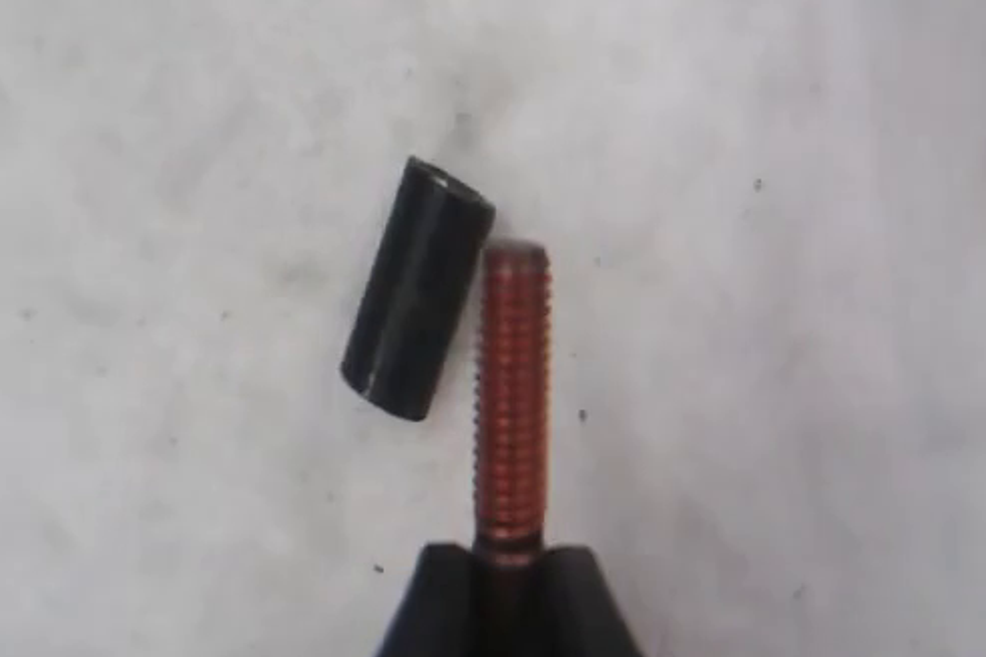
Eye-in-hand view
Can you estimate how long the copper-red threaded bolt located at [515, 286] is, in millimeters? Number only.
36
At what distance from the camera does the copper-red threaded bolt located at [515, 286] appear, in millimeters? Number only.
110
